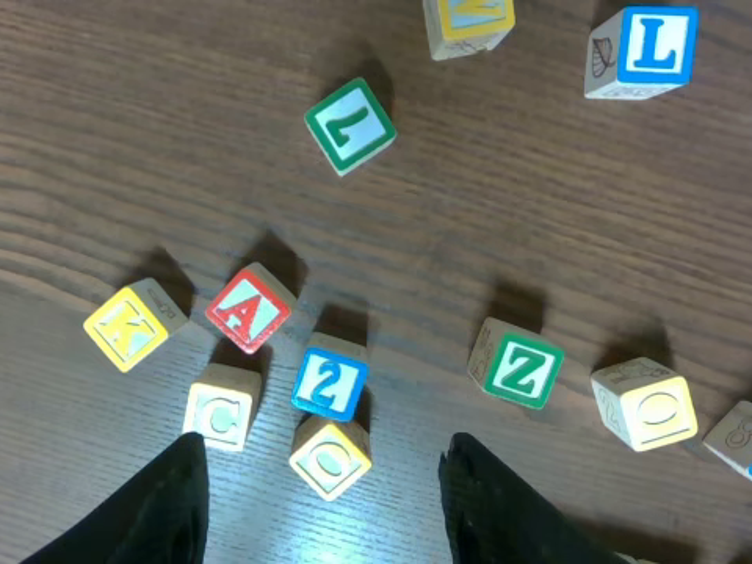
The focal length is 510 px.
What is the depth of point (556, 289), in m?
0.252
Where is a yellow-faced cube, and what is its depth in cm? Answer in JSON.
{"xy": [224, 394], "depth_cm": 23.6}
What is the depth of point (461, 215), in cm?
24.9
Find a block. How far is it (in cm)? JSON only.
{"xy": [641, 46], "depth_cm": 20.7}
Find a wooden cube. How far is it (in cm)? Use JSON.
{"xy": [641, 392], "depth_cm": 22.7}
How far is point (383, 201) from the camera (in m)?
0.250
